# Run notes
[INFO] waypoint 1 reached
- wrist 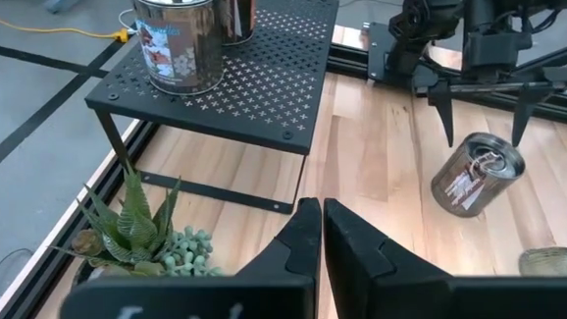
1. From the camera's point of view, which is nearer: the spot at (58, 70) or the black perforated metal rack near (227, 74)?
black perforated metal rack near (227, 74)
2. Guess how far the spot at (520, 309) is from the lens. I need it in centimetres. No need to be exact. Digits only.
3
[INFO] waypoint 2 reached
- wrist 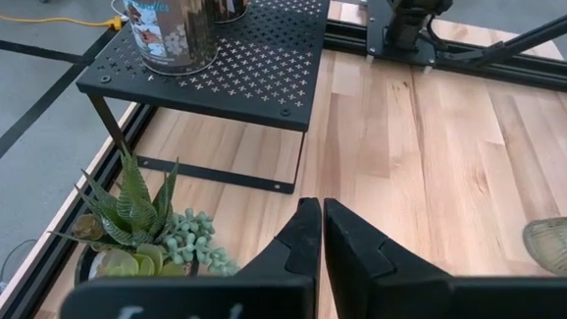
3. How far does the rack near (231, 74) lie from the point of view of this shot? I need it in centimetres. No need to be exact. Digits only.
32
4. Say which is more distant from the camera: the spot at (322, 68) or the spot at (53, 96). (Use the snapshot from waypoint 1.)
spot at (53, 96)
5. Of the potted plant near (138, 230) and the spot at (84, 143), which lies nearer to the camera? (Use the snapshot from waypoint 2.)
potted plant near (138, 230)
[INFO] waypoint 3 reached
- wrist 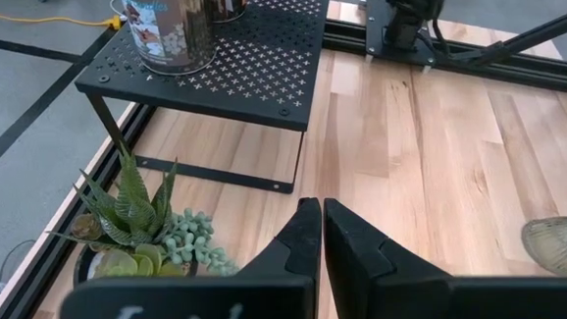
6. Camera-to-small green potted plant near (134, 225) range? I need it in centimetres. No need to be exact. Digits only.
25
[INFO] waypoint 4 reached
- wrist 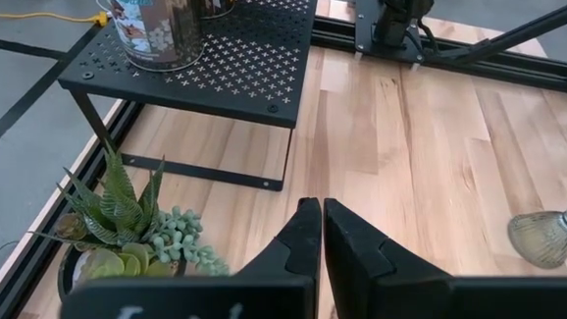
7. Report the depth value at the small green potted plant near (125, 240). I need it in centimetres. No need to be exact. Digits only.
26
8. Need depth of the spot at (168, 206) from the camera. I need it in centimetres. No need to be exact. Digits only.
38
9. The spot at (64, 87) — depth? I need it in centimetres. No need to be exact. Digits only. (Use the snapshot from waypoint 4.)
30
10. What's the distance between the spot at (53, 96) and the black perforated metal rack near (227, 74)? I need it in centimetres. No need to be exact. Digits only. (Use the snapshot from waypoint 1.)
177
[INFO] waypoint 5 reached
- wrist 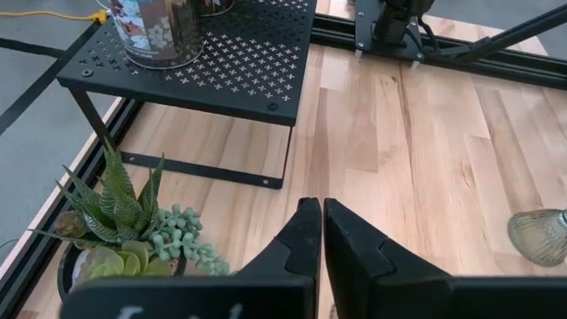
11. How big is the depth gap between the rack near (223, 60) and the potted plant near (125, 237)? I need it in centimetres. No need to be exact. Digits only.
7
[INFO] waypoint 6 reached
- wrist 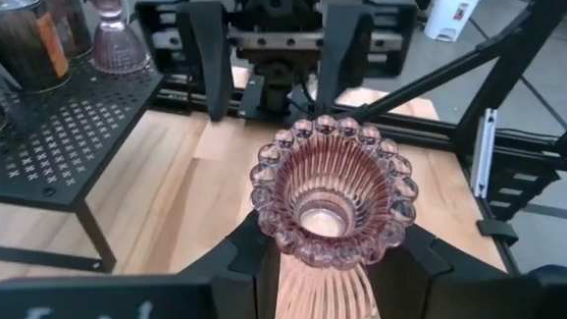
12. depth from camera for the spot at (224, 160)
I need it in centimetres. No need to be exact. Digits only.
52
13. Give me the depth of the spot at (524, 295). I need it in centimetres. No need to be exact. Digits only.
4
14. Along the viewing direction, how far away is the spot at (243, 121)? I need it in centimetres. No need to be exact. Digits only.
60
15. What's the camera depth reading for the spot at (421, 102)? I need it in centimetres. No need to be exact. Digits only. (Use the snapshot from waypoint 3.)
52
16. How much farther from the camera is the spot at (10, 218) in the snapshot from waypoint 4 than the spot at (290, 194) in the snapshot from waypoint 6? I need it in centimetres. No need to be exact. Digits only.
112
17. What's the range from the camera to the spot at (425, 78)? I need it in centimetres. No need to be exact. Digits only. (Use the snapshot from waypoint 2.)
57
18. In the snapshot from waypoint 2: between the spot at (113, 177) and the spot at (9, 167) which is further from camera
spot at (9, 167)
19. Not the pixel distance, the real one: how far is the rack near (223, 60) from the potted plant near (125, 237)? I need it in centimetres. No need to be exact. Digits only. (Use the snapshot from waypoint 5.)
19
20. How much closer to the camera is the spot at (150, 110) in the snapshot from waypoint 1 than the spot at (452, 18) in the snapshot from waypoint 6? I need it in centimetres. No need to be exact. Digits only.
322
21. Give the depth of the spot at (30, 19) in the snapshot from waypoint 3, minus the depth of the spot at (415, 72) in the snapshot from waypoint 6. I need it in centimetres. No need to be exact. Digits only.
-84
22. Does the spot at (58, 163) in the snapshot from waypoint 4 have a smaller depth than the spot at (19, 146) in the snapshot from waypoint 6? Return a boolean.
false
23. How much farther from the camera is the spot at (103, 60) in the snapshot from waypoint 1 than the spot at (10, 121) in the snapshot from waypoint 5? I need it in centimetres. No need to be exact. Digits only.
46
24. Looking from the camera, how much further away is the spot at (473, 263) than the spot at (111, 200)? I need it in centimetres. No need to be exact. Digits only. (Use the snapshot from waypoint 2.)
8
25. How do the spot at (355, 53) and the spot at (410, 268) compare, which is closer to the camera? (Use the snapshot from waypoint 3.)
spot at (410, 268)
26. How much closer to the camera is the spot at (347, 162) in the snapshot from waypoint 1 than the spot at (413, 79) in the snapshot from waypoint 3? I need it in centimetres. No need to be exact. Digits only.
9
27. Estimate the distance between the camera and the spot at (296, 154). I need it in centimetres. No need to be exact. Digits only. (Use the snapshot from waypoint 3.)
44
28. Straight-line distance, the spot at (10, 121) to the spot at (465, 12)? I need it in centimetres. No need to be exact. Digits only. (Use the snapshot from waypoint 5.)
320
